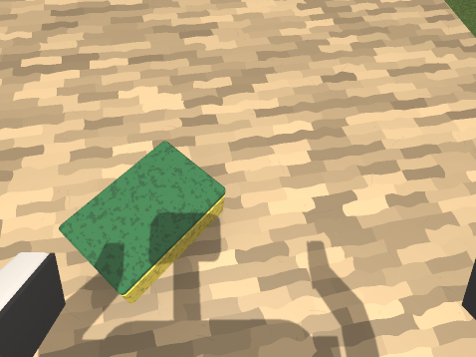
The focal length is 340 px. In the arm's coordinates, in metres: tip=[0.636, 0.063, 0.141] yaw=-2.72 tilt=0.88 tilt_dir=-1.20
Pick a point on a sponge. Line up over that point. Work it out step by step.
Sponge: pixel (145, 219)
Where the gripper would land if lowered straight down: (227, 329)
Gap right in the picture ≈ -0.050 m
Gap up in the picture ≈ 0.055 m
Picture right, in the arm's axes = (cos(yaw), sin(yaw)) = (cos(-2.72), sin(-2.72)) = (-0.912, -0.409)
Picture up, in the arm's axes = (-sin(yaw), cos(yaw)) = (0.409, -0.912)
Move = gap right · picture right + gap up · picture up = -0.050 · (-0.912, -0.409) + 0.055 · (0.409, -0.912) = (0.068, -0.030) m
Goal = tip + move = (0.636, 0.063) + (0.068, -0.030) = (0.704, 0.033) m
Length of the move = √(0.068² + (-0.030)²) = 0.074 m
Lined up already (within 0.02 m)? 0.074 ≥ 0.02, so no
